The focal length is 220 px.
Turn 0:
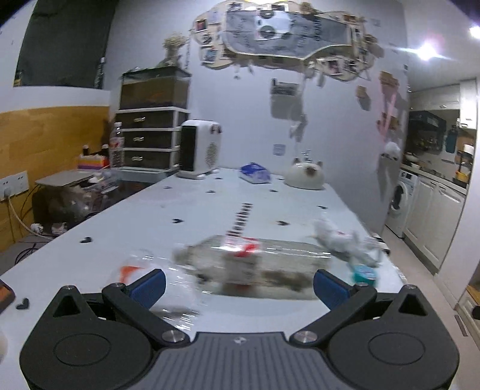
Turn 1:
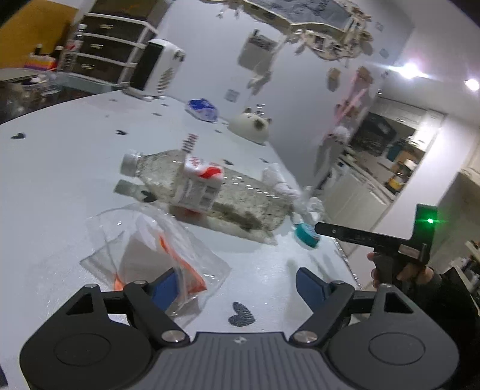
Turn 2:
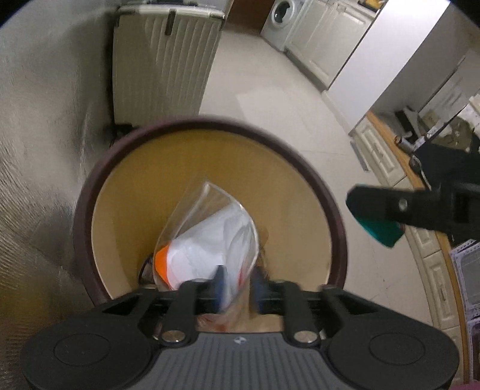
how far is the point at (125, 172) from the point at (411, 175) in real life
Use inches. 53.4in
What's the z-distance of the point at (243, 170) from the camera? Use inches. 11.2in
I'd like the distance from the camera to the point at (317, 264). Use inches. 8.8in
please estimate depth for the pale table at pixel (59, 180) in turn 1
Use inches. 7.7in
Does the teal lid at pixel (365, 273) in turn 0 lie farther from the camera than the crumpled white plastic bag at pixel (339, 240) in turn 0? no
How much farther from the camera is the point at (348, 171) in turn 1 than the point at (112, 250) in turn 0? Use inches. 85.2in
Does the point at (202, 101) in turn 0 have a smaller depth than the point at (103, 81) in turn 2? no
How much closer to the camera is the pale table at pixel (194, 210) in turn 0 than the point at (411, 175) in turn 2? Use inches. 16.3in
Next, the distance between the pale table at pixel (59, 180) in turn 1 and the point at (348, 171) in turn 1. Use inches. 112.3in
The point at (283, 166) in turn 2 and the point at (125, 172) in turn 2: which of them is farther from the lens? the point at (283, 166) in turn 2
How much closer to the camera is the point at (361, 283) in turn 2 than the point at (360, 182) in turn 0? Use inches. 7.1in
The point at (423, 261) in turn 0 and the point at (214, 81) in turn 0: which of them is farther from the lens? the point at (423, 261) in turn 0
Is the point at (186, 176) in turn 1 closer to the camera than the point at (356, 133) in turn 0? yes
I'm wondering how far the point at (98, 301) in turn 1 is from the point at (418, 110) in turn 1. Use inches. 113.1in
